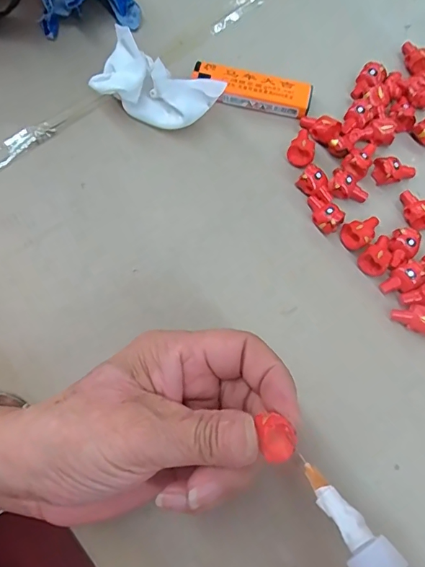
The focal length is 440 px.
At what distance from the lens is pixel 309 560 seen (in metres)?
0.222

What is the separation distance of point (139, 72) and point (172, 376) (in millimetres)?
190

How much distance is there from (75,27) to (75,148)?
103mm

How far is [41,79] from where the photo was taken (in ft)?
1.023

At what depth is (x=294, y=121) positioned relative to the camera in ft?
0.985

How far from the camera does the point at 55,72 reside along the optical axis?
1.026ft

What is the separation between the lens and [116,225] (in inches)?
10.90

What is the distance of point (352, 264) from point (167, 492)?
0.552 feet

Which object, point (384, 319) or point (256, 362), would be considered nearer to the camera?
point (256, 362)

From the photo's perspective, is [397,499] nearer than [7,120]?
Yes

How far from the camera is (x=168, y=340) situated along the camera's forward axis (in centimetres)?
19.8

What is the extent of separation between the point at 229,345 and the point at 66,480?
8.5 centimetres

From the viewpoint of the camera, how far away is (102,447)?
172mm

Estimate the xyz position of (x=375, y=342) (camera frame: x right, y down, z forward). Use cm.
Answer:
(9.5, 3.4, 25.9)

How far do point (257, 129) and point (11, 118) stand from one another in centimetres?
16.6

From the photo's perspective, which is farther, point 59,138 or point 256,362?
point 59,138

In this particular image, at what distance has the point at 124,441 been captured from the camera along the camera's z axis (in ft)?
0.564

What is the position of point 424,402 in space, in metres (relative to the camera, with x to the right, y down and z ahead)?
(0.119, 0.067, 0.249)

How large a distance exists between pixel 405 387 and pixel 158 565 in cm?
16.4

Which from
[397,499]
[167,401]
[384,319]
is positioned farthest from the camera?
[384,319]

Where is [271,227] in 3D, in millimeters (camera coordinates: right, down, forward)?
(37, -35, 281)

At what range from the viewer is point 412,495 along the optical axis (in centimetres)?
23.4

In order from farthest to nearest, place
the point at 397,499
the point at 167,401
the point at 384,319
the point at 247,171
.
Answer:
the point at 247,171 → the point at 384,319 → the point at 397,499 → the point at 167,401
